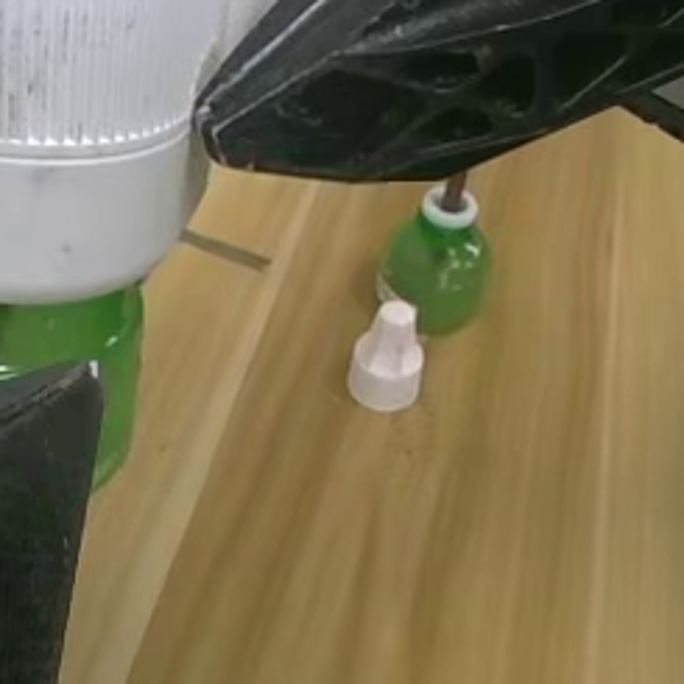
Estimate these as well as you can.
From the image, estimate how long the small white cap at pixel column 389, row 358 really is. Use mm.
43

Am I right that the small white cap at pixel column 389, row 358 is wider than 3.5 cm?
Nope

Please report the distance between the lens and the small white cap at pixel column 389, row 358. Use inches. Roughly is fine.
16

